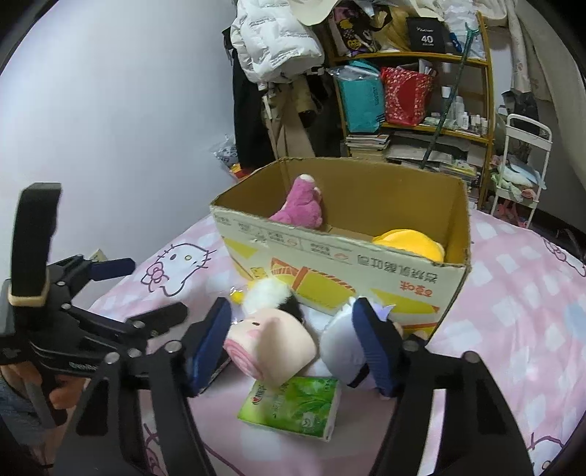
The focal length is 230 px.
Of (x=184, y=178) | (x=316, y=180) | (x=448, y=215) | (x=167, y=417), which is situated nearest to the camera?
(x=167, y=417)

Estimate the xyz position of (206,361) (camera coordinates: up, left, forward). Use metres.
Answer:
(-0.046, 0.034, 0.075)

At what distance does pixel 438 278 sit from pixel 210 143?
1.25 m

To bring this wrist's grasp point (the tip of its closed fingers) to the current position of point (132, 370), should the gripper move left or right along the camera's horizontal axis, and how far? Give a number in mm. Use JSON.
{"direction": "left", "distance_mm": 62}

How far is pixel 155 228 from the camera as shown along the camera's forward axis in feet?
3.44

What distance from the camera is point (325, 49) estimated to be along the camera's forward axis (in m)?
0.70

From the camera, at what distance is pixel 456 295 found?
117mm

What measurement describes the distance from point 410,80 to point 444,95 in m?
0.17

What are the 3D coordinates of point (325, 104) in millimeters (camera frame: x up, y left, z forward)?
(721, -174, 1008)

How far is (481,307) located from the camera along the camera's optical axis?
0.18 m

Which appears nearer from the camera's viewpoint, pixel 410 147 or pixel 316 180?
pixel 316 180

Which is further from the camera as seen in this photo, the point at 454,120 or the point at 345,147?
the point at 345,147

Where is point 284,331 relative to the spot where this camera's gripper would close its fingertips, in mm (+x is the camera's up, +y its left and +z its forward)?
(-33, 7, 38)

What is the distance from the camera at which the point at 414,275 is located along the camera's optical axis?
12.9 cm

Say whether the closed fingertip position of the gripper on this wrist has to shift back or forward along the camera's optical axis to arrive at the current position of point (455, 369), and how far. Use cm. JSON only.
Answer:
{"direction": "back", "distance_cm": 7.1}

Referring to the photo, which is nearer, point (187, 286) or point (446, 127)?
point (187, 286)

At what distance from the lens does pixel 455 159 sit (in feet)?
2.47

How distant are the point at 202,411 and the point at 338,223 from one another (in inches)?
11.83

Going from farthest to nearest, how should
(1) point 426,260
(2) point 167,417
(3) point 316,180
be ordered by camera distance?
(3) point 316,180, (1) point 426,260, (2) point 167,417

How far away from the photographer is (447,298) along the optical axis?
0.402ft

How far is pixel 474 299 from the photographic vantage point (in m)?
0.19

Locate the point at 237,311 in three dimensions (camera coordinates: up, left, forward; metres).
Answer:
(-0.080, 0.064, 0.252)

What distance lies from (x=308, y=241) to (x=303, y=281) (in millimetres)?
55

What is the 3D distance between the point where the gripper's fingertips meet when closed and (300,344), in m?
0.06

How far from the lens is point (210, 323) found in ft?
0.29

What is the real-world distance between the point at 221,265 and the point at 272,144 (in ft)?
2.90

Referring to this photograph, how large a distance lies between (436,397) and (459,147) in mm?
997
